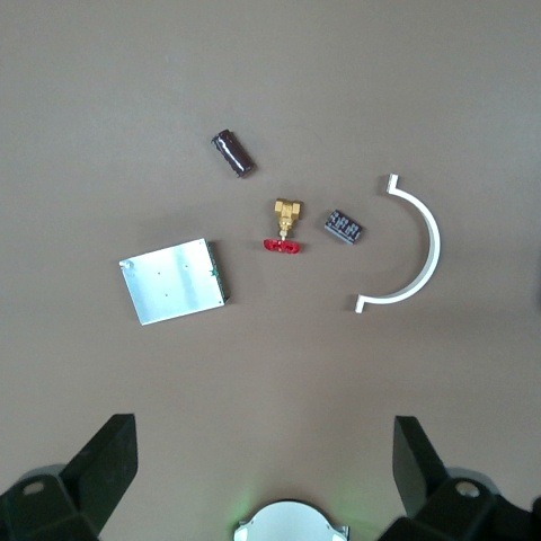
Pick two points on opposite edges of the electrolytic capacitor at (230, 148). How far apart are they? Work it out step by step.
Physical size: about 6.4 cm
Edge pixels: (219, 133), (248, 171)
Size in pixels = sqrt((248 - 219)^2 + (171 - 133)^2) = 48 px
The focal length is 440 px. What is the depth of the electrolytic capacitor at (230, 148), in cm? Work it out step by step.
Distance = focal length * physical size / size in pixels = 440 * 6.4 / 48 = 58.7 cm
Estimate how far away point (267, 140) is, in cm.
60.5
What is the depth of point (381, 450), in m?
0.694
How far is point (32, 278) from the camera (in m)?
0.668
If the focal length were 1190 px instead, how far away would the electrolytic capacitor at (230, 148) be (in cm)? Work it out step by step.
Distance = focal length * physical size / size in pixels = 1190 * 6.4 / 48 = 158.7 cm
